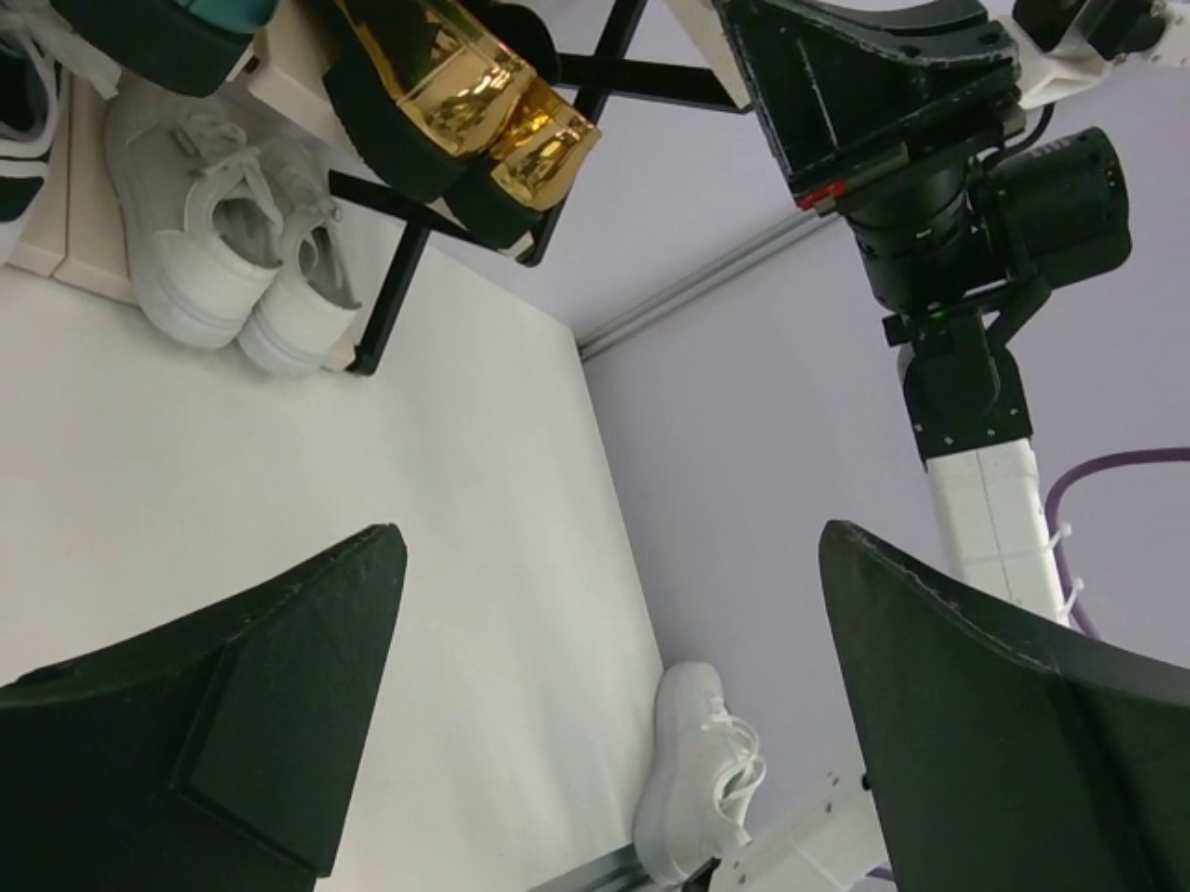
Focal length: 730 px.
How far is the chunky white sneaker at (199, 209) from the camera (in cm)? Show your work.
Real span ≈ 9.7 cm
Endpoints: (125, 224), (269, 195)
Span in pixels = √((269 − 125)² + (224 − 195)²) = 147 px
Depth = focal length × real span ÷ span in pixels = 730 × 9.7 ÷ 147 = 48.2 cm
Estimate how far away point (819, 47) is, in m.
0.284
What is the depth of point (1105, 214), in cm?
34.5
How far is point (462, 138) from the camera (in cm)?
41.4
